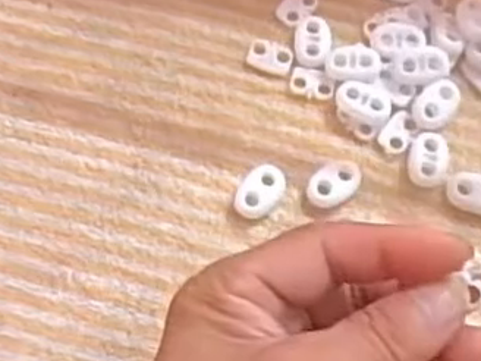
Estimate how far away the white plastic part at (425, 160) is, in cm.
34.7
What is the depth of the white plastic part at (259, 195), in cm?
34.1
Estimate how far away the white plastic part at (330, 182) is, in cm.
34.2
